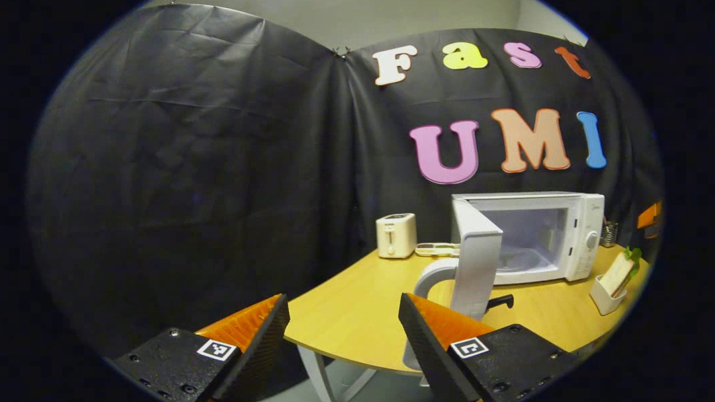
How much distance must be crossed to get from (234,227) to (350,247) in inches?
22.98

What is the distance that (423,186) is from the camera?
0.907 metres

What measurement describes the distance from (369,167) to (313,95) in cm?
47.3

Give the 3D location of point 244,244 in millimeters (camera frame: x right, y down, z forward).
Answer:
(-341, 151, 578)

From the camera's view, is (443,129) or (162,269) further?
(443,129)

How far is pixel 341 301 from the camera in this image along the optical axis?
0.448m

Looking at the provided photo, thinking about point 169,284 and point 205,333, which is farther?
point 169,284

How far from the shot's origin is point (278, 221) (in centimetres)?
68.7

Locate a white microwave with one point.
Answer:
[536, 236]

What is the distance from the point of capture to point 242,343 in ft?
0.221

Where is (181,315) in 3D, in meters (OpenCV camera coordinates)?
(-0.488, 0.371, 0.363)

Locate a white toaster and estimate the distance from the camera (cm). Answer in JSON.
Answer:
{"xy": [396, 234], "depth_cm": 74.7}

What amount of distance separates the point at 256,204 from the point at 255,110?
0.371 meters

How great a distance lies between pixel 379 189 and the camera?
1.010 m

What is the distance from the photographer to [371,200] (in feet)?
3.396

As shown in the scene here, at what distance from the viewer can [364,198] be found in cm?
105.3

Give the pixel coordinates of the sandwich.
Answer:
(617,273)

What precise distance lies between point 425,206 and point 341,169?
42.3 centimetres

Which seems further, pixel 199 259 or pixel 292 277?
pixel 292 277

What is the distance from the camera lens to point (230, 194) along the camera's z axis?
0.552 metres
